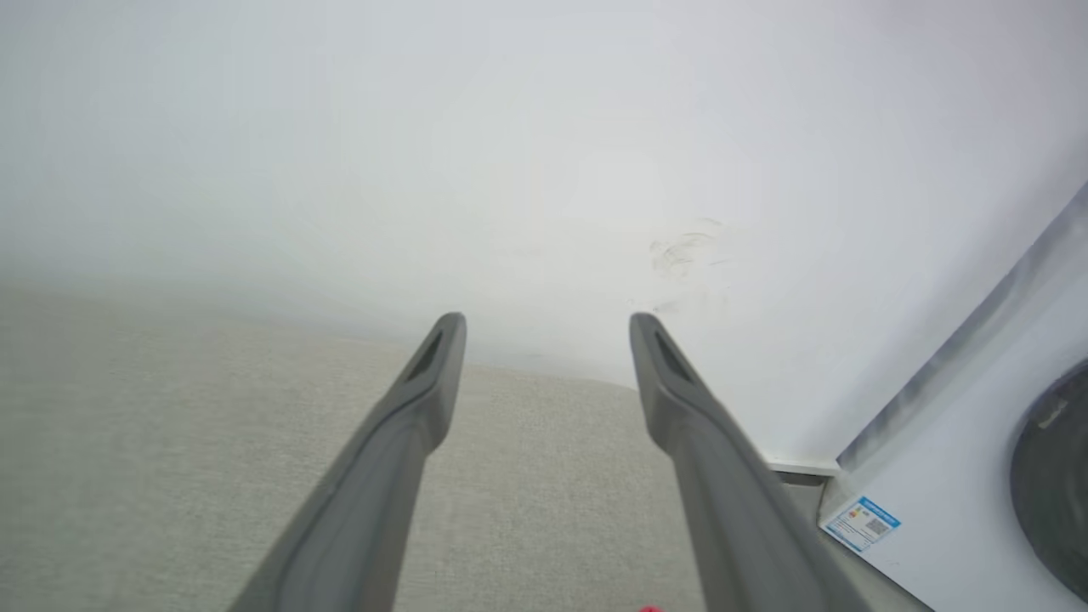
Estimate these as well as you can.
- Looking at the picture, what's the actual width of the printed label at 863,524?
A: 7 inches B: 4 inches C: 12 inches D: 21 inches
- B
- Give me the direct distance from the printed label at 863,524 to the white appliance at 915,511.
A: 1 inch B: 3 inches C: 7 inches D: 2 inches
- B
